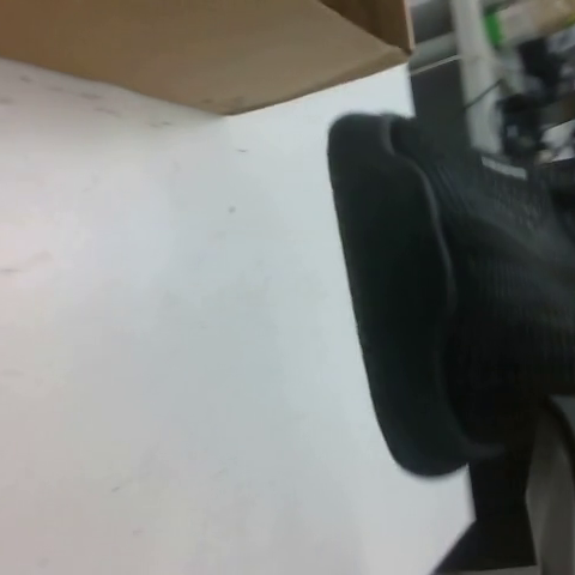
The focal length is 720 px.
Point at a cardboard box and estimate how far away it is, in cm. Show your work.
Position in the image: (238, 54)
Endpoints: (5, 57), (406, 57)
Size in the image = 406 - 5 = 401 px
True size: about 20.1 cm
Distance from the camera = focal length * true size / size in the image = 720 * 20.1 / 401 = 36.1 cm
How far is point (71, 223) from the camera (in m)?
0.333
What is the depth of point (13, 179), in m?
0.308
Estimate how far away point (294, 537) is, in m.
0.466
